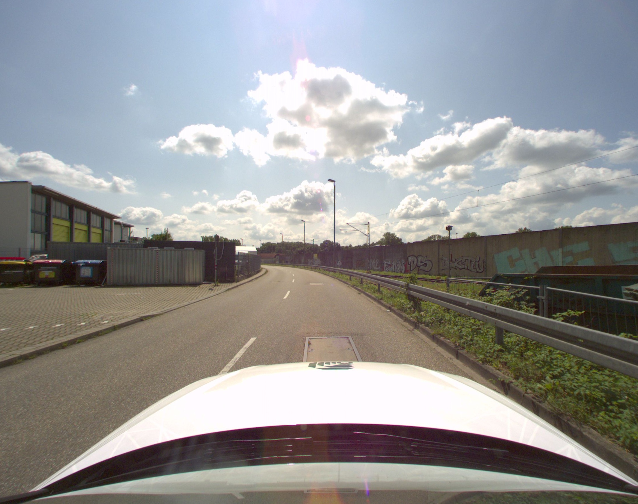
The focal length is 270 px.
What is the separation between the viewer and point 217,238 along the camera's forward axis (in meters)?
20.8

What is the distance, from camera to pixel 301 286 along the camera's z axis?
16932mm

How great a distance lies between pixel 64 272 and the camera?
1576 cm

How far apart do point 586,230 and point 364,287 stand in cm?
1633

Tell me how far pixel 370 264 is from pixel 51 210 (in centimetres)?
3824

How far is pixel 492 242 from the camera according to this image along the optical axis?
23935mm

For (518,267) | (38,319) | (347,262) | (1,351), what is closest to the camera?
(1,351)

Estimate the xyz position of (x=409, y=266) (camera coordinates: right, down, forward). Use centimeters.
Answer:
(1193, 191, 3535)

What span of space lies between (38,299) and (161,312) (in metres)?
6.00

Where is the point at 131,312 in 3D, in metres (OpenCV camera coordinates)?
(-5.59, 1.81, 8.29)

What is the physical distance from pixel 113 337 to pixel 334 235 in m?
24.4

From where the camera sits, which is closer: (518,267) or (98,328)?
(98,328)

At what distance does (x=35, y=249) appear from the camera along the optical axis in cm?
1974

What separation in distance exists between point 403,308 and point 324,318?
7.39 feet

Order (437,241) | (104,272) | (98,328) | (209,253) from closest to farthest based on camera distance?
(98,328) → (104,272) → (209,253) → (437,241)

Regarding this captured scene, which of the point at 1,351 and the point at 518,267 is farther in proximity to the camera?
the point at 518,267

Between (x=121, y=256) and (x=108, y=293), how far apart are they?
4.38 meters

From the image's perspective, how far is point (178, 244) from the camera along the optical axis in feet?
64.5

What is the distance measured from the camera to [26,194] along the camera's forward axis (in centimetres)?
1893

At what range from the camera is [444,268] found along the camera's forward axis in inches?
1151

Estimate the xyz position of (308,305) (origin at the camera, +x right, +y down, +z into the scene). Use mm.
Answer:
(-363, 1852, 9557)

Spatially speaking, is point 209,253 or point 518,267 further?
point 518,267

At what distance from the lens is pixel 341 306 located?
900cm
